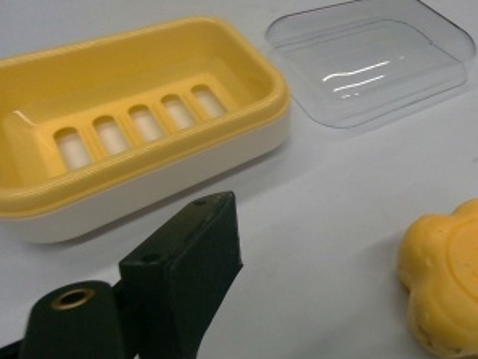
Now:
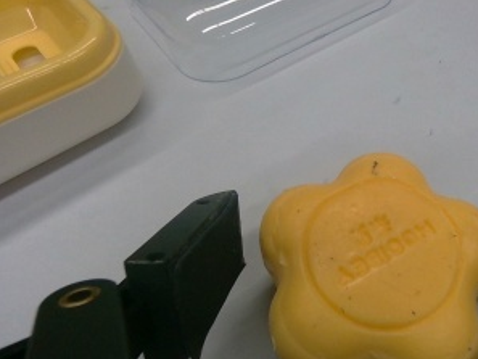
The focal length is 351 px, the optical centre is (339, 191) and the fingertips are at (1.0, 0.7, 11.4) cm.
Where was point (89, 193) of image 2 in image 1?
[246, 202]
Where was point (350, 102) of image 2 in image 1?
[440, 157]
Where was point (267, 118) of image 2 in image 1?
[379, 161]
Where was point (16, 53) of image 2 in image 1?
[192, 88]
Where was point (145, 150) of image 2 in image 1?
[287, 174]
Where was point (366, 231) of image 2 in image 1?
out of view
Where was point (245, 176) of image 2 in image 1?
[365, 203]
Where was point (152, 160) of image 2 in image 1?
[292, 182]
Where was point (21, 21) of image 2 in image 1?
[197, 65]
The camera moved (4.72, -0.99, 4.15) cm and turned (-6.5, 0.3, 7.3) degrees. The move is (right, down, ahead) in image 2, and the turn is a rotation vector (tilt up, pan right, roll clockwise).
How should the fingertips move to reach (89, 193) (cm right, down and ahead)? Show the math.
In image 1: (246, 202)
Lens distortion: small
With the camera's turn undone = (246, 202) rotated by (6.5, -0.3, -7.3) degrees = (244, 174)
Shift in x = 244 - 89 = 155 px
Pixels from centre = 244 - 339 = -95 px
Depth = (focal length * move right - pixels from centre * move ahead) / shift = (351 * 4.72 - (-95) * 4.15) / 155 = (1656.72 - (-394.25)) / 155 = 2050.97 / 155 = 13.2 cm
Right of the camera = (x - centre x) * depth / focal length = (89 - 339) * 13.2 / 351 = -9.4 cm
Down from the camera = (y - centre y) * depth / focal length = (193 - 191) * 13.2 / 351 = 0.1 cm
Offset = (right, down, depth) - fingertips = (-9.4, 0.1, 13.2) - (1.0, 0.7, 11.4) = (-10.4, -0.6, 1.8) cm
Would closing now pinch that exact spot? no
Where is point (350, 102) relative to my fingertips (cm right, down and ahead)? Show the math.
In image 1: (440, 157)
Lens distortion: small
With the camera's turn undone = (440, 157) rotated by (6.5, -0.3, -7.3) degrees = (432, 104)
Shift in x = 432 - 350 = 82 px
Pixels from centre = 432 - 339 = 93 px
Depth = (focal length * move right - pixels from centre * move ahead) / shift = (351 * 4.72 - 93 * 4.15) / 82 = (1656.72 - 385.95) / 82 = 1270.77 / 82 = 15.5 cm
Right of the camera = (x - centre x) * depth / focal length = (350 - 339) * 15.5 / 351 = 0.5 cm
Down from the camera = (y - centre y) * depth / focal length = (102 - 191) * 15.5 / 351 = -3.9 cm
Offset = (right, down, depth) - fingertips = (0.5, -3.9, 15.5) - (1.0, 0.7, 11.4) = (-0.5, -4.6, 4.1) cm
Would closing now pinch that exact spot? no
